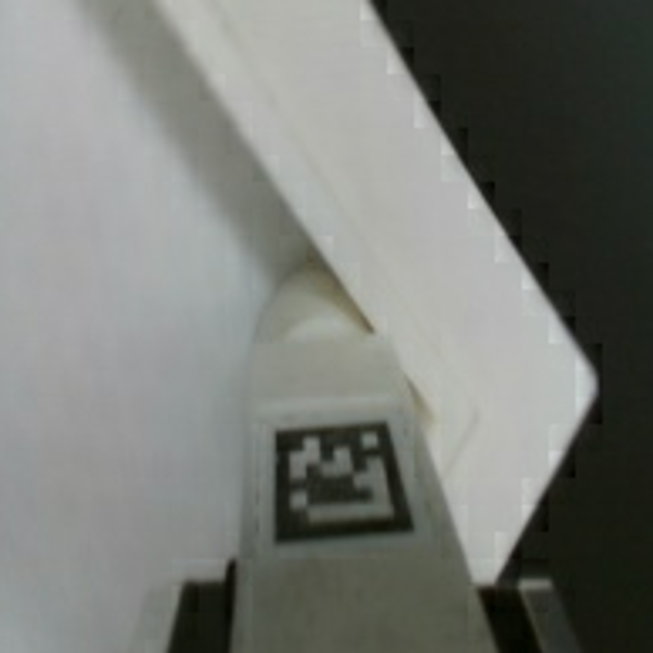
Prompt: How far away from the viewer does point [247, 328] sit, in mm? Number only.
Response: 143

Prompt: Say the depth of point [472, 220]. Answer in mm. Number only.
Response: 116

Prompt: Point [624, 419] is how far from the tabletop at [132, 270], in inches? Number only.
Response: 6

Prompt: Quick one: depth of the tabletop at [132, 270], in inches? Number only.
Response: 5

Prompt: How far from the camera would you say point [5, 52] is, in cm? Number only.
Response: 13

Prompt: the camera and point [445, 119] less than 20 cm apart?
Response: Yes.

